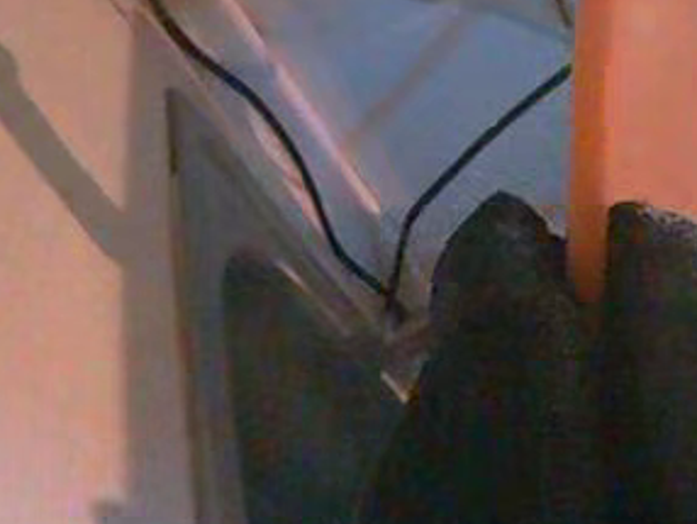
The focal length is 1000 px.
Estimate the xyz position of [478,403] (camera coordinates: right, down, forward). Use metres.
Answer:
(0.009, 0.010, 0.068)

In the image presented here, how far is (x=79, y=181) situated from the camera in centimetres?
34.5

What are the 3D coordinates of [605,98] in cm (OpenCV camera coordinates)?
(2.3, -1.4, 8.5)

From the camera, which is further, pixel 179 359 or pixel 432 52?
pixel 432 52

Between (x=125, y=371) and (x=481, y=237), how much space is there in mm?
243

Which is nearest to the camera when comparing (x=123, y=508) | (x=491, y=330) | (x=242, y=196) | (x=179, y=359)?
(x=491, y=330)

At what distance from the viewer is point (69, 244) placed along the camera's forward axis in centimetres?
31.7

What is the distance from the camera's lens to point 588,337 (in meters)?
0.078

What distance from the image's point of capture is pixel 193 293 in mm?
395

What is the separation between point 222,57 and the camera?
0.547 metres

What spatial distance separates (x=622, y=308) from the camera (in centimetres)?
7.8

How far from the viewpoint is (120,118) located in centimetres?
40.8

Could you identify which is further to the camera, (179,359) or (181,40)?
(181,40)

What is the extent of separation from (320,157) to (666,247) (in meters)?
0.534

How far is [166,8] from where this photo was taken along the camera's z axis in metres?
0.516

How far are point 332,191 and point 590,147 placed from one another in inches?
21.26

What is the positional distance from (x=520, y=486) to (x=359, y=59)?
0.527 m

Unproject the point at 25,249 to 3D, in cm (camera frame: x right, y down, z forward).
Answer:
(-9.0, -0.4, 29.1)

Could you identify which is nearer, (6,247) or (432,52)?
(6,247)

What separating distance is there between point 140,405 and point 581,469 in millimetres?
262

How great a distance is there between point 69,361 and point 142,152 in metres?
0.147

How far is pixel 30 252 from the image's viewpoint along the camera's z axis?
0.292m

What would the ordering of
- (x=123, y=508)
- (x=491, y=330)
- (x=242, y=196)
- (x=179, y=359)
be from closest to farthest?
(x=491, y=330), (x=123, y=508), (x=179, y=359), (x=242, y=196)
